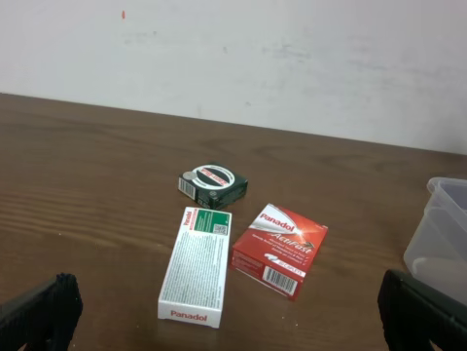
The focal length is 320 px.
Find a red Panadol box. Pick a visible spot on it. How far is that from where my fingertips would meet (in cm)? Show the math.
Where the fingertips would meet: pixel (219, 288), depth ≈ 9.5 cm
Red Panadol box: pixel (276, 247), depth ≈ 30.1 cm
Ahead = object depth - fingertip depth = 30.1 - 9.5 = 20.6 cm
Right of the fingertips ≈ 5.2 cm
Down from the fingertips ≈ 3.3 cm
Total distance = √(ahead² + right² + down²) = √(20.6² + 5.2² + 3.3²) = 21.5 cm
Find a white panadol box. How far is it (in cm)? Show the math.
Pixel: (193, 288)
Edge pixels: (169, 261), (226, 270)
Size in the image = √((226 - 169)² + (270 - 261)²) = 58 px
True size ≈ 5.0 cm
Depth = focal length × true size / size in the image = 320 × 5.0 / 58 = 27.6 cm
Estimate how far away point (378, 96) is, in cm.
56.5
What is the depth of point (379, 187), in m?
0.475
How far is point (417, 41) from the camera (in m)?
0.513
